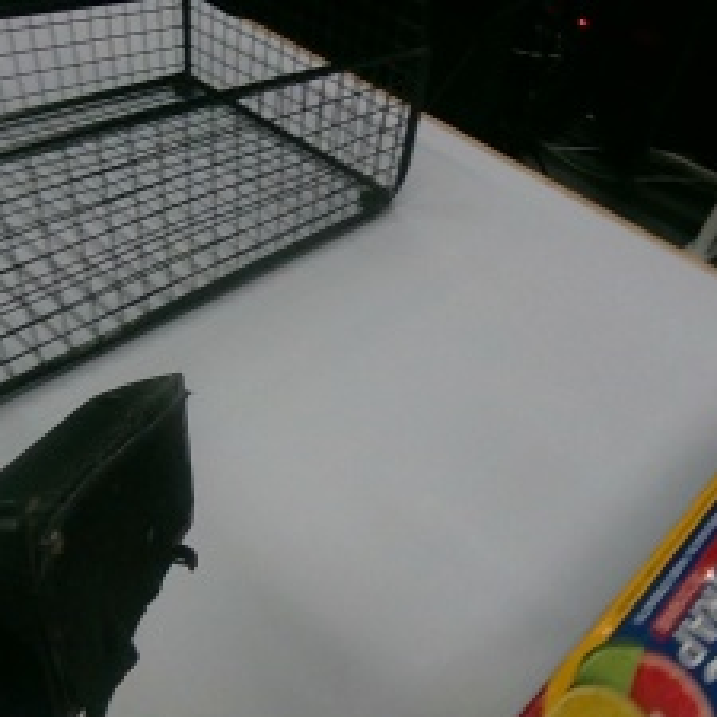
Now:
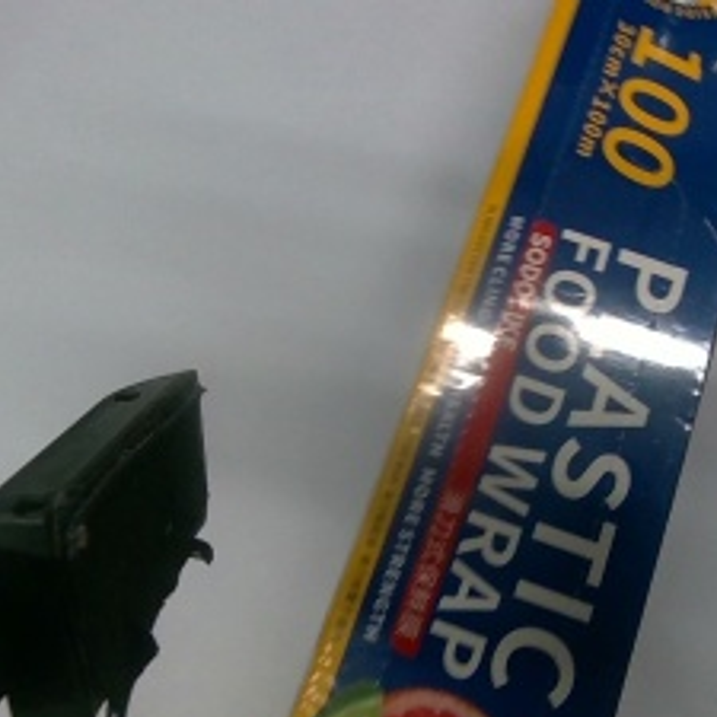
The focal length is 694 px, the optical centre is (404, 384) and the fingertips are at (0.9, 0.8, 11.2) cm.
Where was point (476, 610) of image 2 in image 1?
[702, 637]
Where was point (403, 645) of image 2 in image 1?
[656, 633]
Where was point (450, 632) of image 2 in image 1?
[686, 639]
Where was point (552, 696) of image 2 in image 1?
out of view
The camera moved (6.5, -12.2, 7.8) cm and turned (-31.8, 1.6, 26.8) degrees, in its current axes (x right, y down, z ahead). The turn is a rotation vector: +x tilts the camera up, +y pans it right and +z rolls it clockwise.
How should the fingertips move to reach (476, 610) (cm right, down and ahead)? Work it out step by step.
Same point in image 1: (702, 637)
Lens distortion: small
Without the rotation = (702, 637) rotated by (31.8, -1.6, -26.8) degrees = (674, 95)
Disparity in y = 95 - 610 = -515 px
Pixels from centre = 95 - 384 = -289 px
Depth = (focal length × move down - pixels from centre × move ahead) / disparity = (694 × (-12.2) - (-289) × 7.8) / (-515) = (-8466.8 - (-2254.2)) / (-515) = -6212.6 / (-515) = 12.1 cm
Right of the camera = (x - centre x) × depth / focal length = (476 - 404) × 12.1 / 694 = 1.3 cm
Down from the camera = (y - centre y) × depth / focal length = (610 - 384) × 12.1 / 694 = 3.9 cm
Offset = (right, down, depth) - fingertips = (1.3, 3.9, 12.1) - (0.9, 0.8, 11.2) = (0.4, 3.1, 0.9) cm
Between the fingers? no
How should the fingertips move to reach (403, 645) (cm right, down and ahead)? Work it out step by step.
Same point in image 1: (656, 633)
Lens distortion: small
Without the rotation = (656, 633) rotated by (31.8, -1.6, -26.8) degrees = (630, 113)
Disparity in y = 113 - 645 = -532 px
Pixels from centre = 113 - 384 = -271 px
Depth = (focal length × move down - pixels from centre × move ahead) / disparity = (694 × (-12.2) - (-271) × 7.8) / (-532) = (-8466.8 - (-2113.8)) / (-532) = -6353 / (-532) = 11.9 cm
Right of the camera = (x - centre x) × depth / focal length = (403 - 404) × 11.9 / 694 = 0.0 cm
Down from the camera = (y - centre y) × depth / focal length = (645 - 384) × 11.9 / 694 = 4.5 cm
Offset = (right, down, depth) - fingertips = (0.0, 4.5, 11.9) - (0.9, 0.8, 11.2) = (-0.9, 3.7, 0.7) cm
Between the fingers? no
